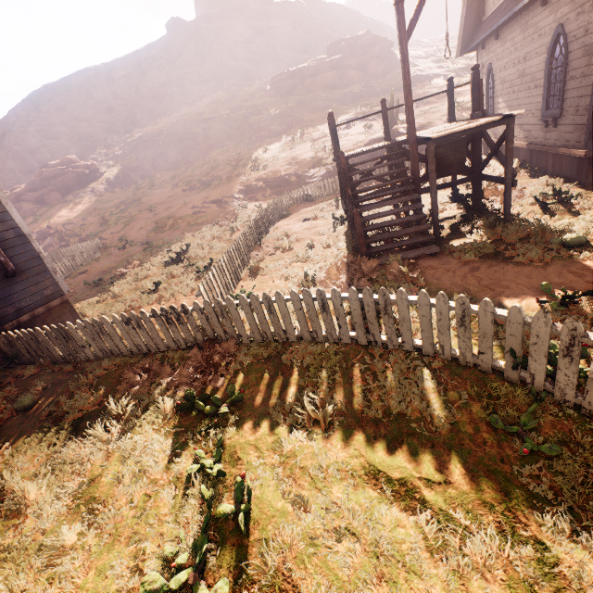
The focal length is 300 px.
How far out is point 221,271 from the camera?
7730 mm

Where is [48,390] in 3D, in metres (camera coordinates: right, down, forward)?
(-5.29, 2.01, 6.33)

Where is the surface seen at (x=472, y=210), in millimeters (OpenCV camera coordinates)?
(5006, -2443, 8453)

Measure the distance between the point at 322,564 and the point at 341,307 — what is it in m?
2.99

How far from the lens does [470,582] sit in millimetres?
2096

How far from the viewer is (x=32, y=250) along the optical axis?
8.24 m

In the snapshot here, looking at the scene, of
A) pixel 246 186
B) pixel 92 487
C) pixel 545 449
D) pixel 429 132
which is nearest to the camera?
pixel 545 449

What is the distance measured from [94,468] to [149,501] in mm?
1458

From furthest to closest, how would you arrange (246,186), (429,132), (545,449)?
(246,186) > (429,132) > (545,449)

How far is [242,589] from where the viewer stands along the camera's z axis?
94.9 inches

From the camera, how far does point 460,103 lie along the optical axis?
23016mm

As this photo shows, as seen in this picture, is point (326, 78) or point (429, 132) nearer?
point (429, 132)

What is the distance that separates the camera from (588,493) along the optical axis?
228 centimetres

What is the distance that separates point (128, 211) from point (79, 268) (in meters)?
13.1

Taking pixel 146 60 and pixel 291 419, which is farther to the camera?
pixel 146 60

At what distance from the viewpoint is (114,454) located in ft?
13.7

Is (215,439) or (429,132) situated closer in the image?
(215,439)

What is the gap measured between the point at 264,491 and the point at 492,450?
2.27 meters

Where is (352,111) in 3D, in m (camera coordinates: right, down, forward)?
(5.73, -18.90, 30.31)

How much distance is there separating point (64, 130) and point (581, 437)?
69005 millimetres

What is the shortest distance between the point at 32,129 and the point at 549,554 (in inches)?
2793

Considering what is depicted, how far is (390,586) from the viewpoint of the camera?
7.15 ft

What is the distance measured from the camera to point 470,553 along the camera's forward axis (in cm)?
221
